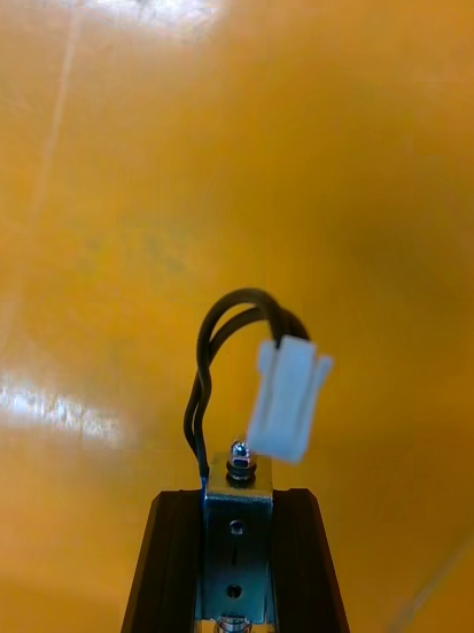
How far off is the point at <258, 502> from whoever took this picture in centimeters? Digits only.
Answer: 9.3
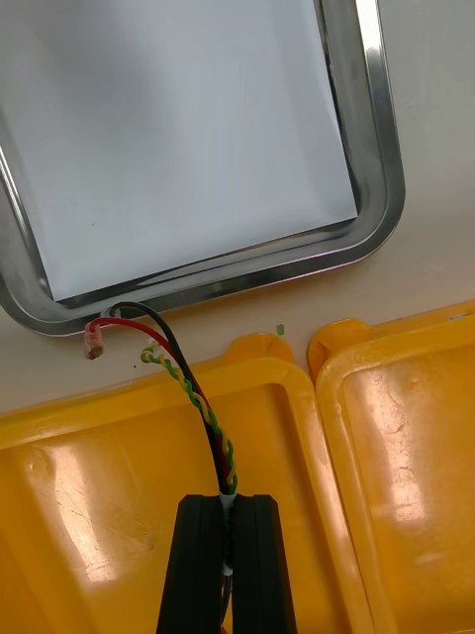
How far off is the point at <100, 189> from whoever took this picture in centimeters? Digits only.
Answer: 25.4
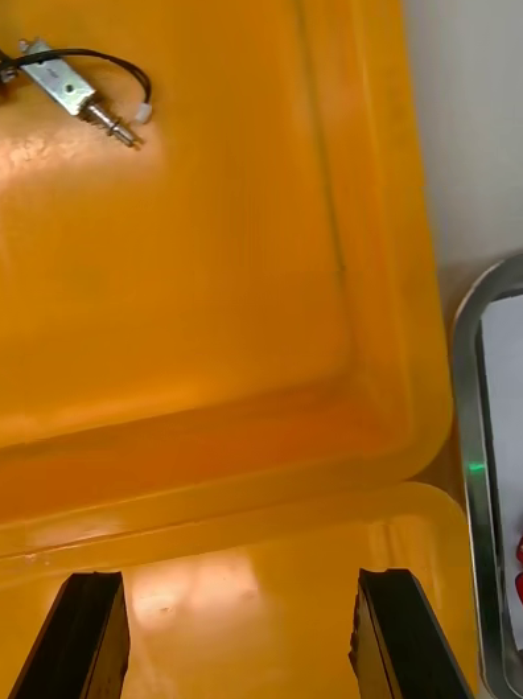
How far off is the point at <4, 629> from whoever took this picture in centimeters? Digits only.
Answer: 28.9
